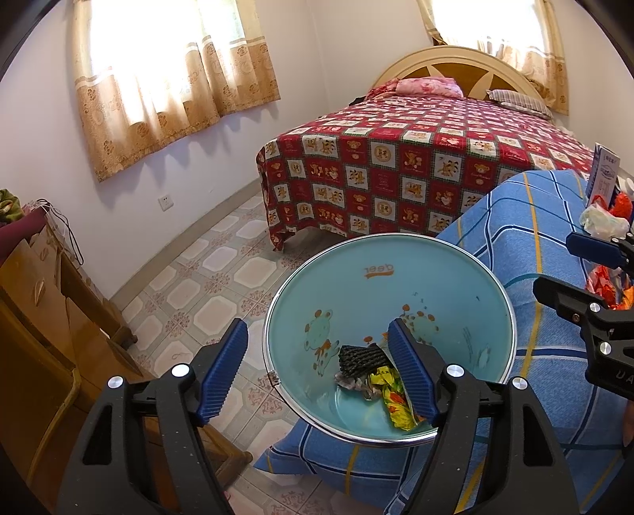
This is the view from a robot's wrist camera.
1. Of the blue basin at (456, 269) and the surface at (222, 192), which one is farther from the camera?
surface at (222, 192)
2. What's the range from the camera to the surface at (375, 465)? Give it in centimetres. Leave out the unit.
24.6
3. Not the pixel distance, the real one: how far is the blue basin at (456, 269) from the surface at (375, 465)? Give it in centimetres. Leave out the unit.
28.6
4. Estimate the camera's range to the surface at (302, 73). Give it in centimetres. Leave out the unit.
196.5
